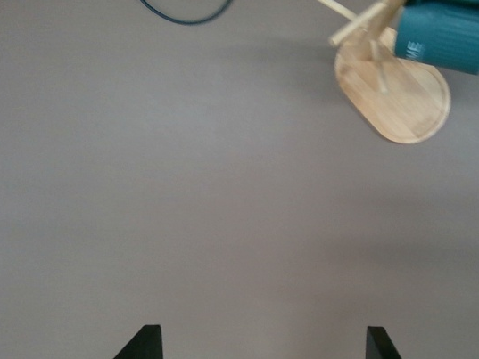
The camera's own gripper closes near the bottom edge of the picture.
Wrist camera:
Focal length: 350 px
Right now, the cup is thirty-six centimetres from the gripper tips.
